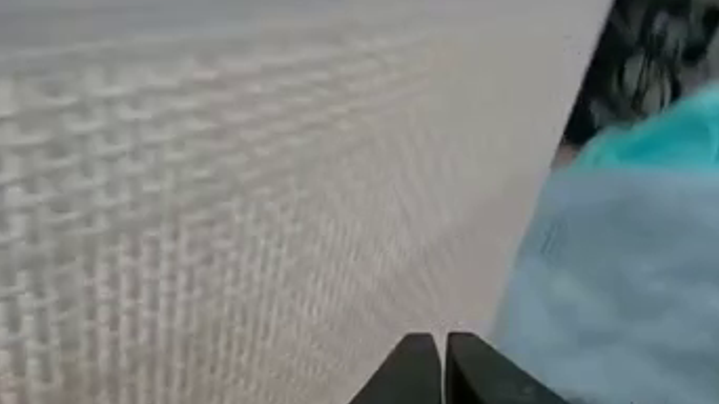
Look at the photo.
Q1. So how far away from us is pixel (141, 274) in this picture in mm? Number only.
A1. 113

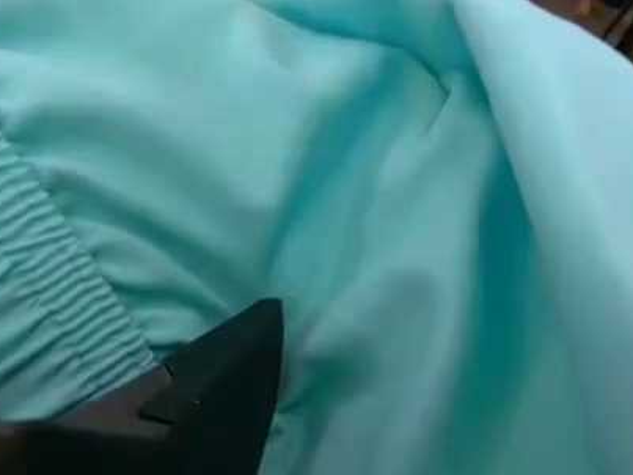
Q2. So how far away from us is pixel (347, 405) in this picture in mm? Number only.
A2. 112

